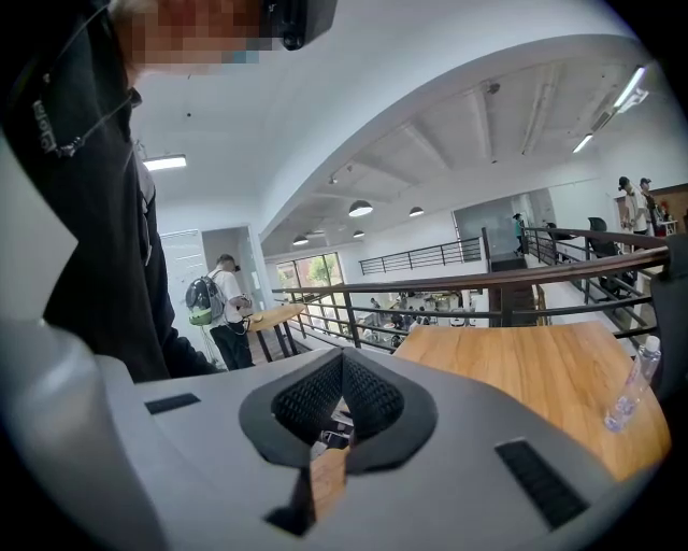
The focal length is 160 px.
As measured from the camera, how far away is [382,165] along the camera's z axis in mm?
4085

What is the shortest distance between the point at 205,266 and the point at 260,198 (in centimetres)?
154.3

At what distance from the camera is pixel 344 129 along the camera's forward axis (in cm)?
103.4

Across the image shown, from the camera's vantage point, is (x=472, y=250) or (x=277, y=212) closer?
(x=277, y=212)

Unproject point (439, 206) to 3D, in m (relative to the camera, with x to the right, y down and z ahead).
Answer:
(3.542, -2.477, 5.391)

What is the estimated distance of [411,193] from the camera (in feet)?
19.407

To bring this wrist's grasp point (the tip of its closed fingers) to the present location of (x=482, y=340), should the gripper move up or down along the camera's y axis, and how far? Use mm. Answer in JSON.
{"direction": "down", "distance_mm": 250}

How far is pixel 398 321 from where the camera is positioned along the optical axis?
618.0 centimetres

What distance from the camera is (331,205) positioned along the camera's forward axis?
5711mm

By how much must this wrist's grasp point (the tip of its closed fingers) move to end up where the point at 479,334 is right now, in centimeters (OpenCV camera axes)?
(64.1, 23.9, 50.3)

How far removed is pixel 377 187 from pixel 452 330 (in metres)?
5.812

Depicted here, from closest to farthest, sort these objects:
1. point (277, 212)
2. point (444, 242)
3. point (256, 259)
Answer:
point (277, 212)
point (256, 259)
point (444, 242)

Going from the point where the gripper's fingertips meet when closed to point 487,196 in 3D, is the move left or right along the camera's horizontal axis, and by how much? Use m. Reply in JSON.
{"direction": "right", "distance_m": 4.796}

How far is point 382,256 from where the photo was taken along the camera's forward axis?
761.4 cm

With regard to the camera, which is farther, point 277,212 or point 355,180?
point 355,180

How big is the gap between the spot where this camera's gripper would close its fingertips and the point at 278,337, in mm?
2006

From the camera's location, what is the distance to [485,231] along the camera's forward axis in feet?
14.548

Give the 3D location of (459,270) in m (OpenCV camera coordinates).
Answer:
(4.339, -0.051, 5.432)

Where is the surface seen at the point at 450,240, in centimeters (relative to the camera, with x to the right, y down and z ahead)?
(402.5, -119.5, 549.9)

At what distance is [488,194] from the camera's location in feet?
13.432

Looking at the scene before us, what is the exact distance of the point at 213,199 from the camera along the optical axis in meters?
2.325

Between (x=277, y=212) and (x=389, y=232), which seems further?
(x=389, y=232)

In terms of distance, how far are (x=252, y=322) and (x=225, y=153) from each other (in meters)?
2.787

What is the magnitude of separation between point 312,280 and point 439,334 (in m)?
7.047

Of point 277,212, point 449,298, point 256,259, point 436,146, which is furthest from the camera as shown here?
point 449,298

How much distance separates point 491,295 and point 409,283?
3.988 m

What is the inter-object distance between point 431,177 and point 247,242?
6228 mm
